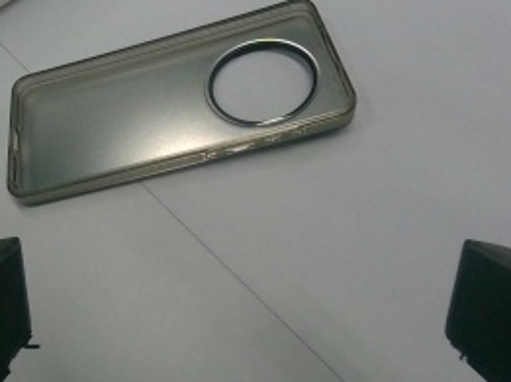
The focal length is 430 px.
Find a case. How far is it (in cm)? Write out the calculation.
Position in the image: (175, 100)
Opposite edges: (9, 146), (338, 58)
Size in the image = √((338 - 9)² + (146 - 58)²) = 341 px
Real size ≈ 17.2 cm
Depth = focal length × real size / size in the image = 430 × 17.2 / 341 = 21.7 cm
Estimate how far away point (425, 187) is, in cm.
17.7
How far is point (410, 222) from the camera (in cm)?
17.2
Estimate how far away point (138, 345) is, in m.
0.169
